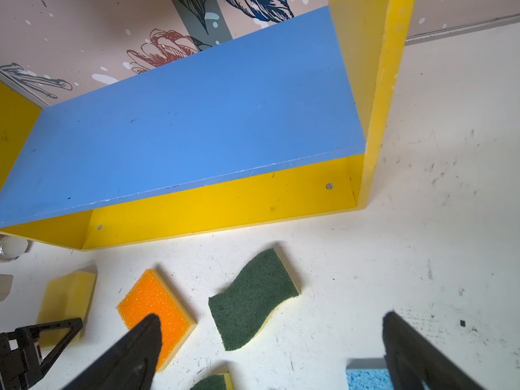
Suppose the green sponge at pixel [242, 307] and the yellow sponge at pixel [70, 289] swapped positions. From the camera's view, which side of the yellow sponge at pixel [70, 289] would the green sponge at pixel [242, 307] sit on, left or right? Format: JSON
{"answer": "left"}

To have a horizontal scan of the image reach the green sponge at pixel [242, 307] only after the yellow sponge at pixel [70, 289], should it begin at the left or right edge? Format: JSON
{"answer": "left"}

